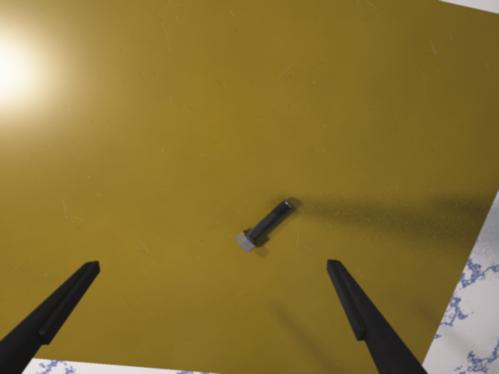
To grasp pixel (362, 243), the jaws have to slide right.
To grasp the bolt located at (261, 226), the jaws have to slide right.
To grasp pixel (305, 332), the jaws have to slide right.
